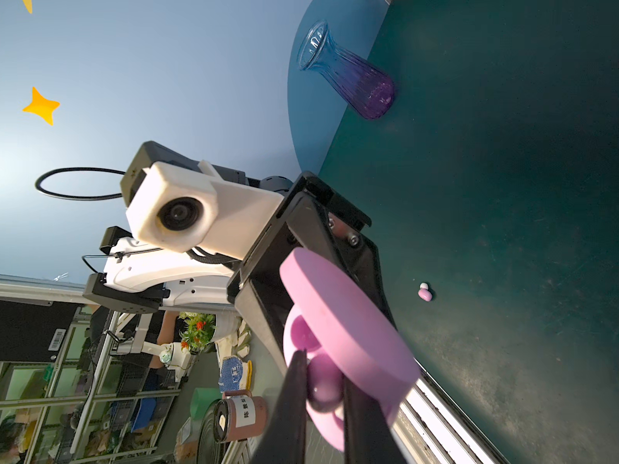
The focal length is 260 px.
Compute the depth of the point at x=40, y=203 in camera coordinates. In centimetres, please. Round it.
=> 58 cm.
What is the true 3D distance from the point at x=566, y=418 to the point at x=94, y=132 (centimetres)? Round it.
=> 89 cm.
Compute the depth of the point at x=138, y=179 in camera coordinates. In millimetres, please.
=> 132 mm.
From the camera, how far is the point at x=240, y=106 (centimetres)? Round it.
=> 67 cm.
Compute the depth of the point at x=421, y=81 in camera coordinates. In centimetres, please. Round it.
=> 54 cm.
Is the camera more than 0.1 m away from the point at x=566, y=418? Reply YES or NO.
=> YES.
